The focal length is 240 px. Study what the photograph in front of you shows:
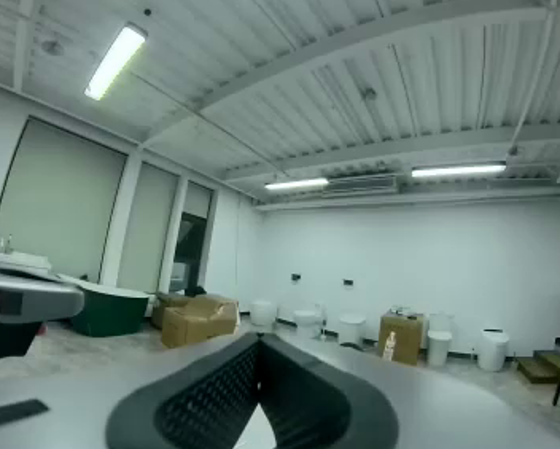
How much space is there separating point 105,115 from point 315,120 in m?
2.85

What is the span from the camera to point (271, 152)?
11.513 ft

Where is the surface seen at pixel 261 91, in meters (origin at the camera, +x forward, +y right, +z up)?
(2.234, -0.173, 1.354)

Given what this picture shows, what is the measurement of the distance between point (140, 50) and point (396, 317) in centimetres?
440.4

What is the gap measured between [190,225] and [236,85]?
2.94 metres

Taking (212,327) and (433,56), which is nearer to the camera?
(433,56)

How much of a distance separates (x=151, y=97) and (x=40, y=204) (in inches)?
82.99

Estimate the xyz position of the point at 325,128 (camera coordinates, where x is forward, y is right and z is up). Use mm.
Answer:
(2765, 560, 1165)

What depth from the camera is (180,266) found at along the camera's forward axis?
4.12 metres

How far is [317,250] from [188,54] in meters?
3.96

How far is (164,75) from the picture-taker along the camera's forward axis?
2.02 metres

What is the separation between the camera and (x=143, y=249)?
138.92 inches

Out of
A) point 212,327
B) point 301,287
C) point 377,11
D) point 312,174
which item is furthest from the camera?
point 301,287

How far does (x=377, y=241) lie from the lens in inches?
163.71

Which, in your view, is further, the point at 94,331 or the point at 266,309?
the point at 266,309

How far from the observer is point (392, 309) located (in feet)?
11.91

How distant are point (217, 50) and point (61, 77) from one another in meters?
1.98

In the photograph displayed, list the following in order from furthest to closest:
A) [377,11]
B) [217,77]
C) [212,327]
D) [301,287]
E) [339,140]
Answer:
[301,287]
[339,140]
[212,327]
[217,77]
[377,11]

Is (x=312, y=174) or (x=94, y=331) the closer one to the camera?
(x=94, y=331)

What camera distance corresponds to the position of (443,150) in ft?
8.08

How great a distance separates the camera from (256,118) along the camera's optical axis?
2724 millimetres

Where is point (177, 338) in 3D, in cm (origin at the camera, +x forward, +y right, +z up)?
(252.2, -119.2, -135.4)

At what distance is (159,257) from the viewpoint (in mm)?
3753
